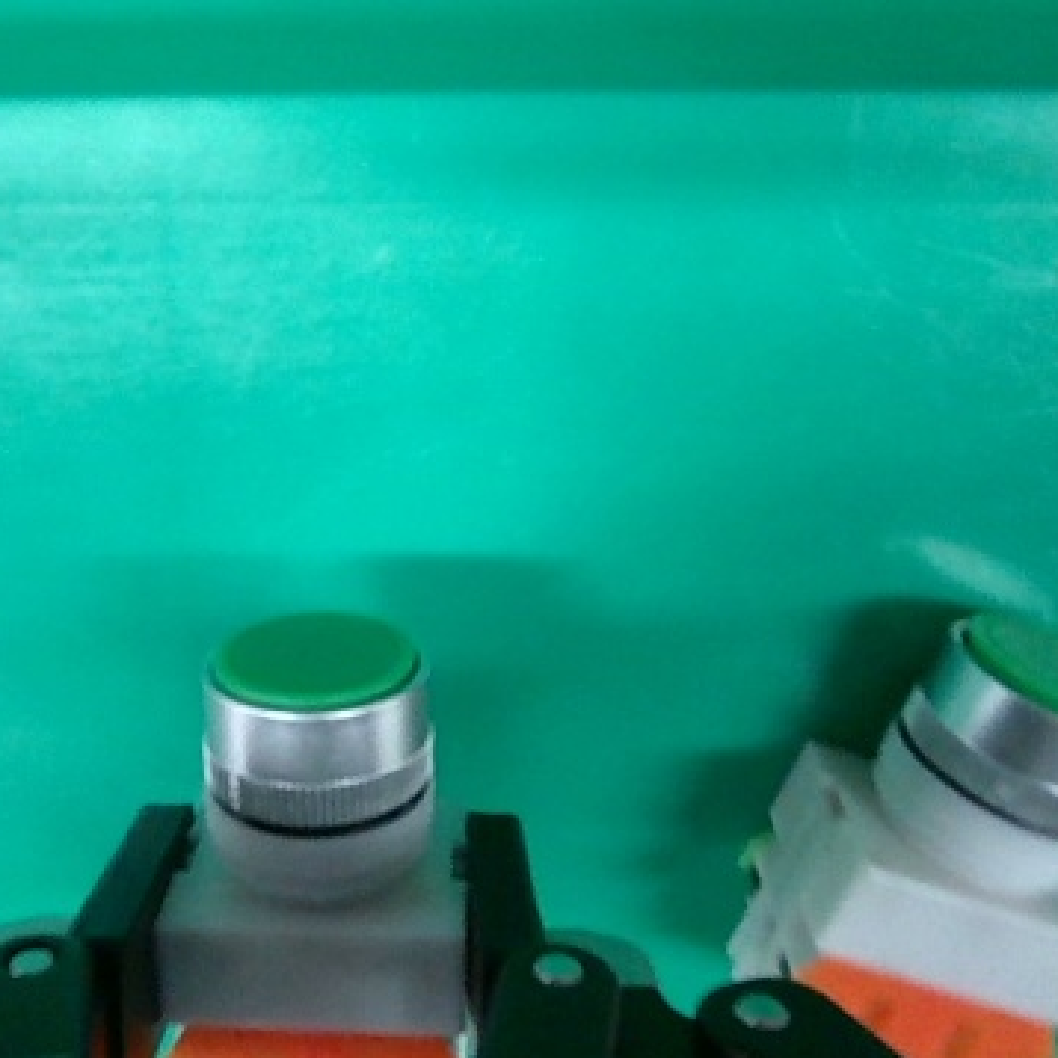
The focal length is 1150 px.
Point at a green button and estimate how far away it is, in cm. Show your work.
Position in the image: (318, 659)
Endpoints: (214, 662), (419, 662)
Size in pixels = 419 − 214 = 205 px
Real size ≈ 2.5 cm
Distance from the camera = focal length × real size ÷ size in pixels = 1150 × 2.5 ÷ 205 = 14.0 cm
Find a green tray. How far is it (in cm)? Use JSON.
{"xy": [662, 294], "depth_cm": 15.2}
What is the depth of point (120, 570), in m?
0.175
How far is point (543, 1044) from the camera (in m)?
0.103
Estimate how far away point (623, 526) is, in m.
0.164
